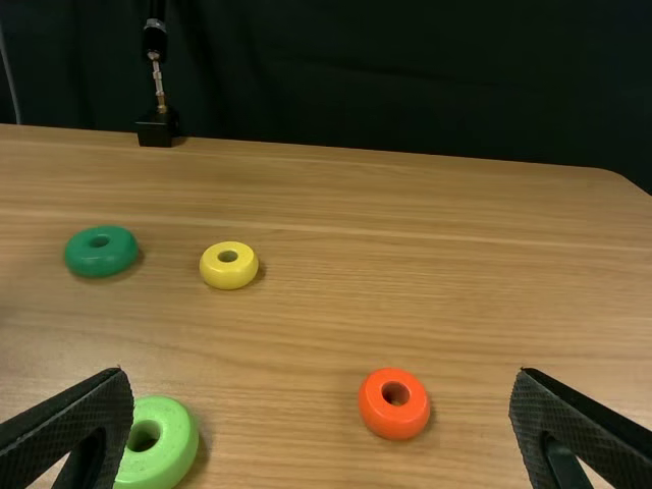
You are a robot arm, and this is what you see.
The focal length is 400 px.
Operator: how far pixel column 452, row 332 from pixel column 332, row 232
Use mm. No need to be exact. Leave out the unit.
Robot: 160
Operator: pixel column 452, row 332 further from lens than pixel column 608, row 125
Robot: No.
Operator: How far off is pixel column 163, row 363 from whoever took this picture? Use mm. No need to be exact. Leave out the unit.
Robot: 268
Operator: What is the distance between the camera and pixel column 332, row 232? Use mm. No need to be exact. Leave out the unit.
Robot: 413
